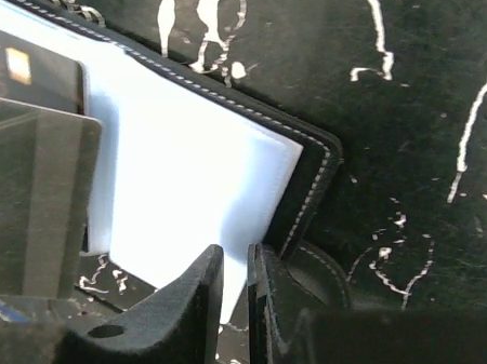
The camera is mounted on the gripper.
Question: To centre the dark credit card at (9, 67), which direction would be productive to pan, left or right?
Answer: left

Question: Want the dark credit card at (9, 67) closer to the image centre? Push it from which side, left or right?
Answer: left

